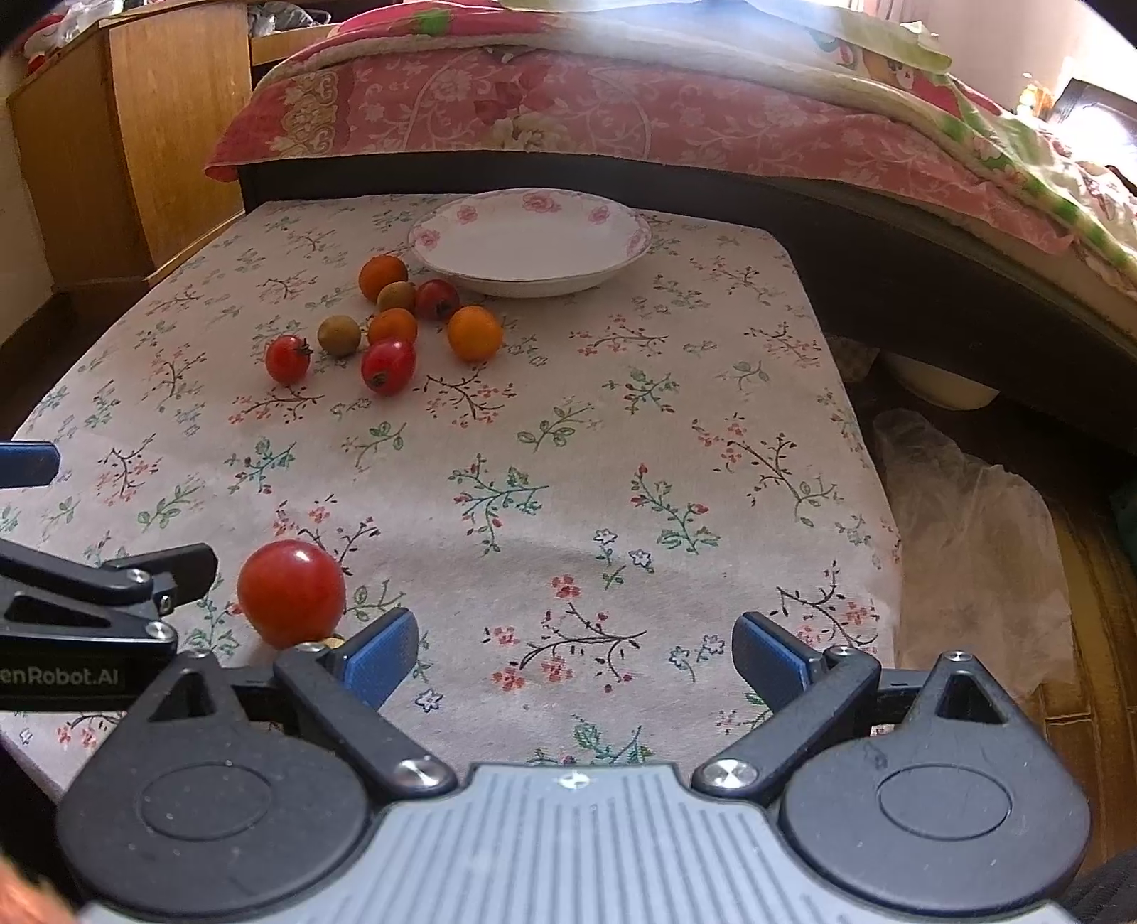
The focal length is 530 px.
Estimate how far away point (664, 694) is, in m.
0.19
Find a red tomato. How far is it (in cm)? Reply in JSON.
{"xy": [290, 585], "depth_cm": 17.0}
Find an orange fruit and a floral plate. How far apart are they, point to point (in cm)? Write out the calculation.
Orange fruit: pixel (475, 335), depth ~ 29.1 cm
Floral plate: pixel (503, 242), depth ~ 39.6 cm
Gap across the image ~ 11.5 cm
Depth gap = 39.6 - 29.1 = 10.5 cm
Distance = sqrt(gap across the image**2 + depth gap**2) = sqrt(11.5**2 + 10.5**2) = 15.6 cm
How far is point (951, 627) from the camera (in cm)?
49.0
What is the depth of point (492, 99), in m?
0.41
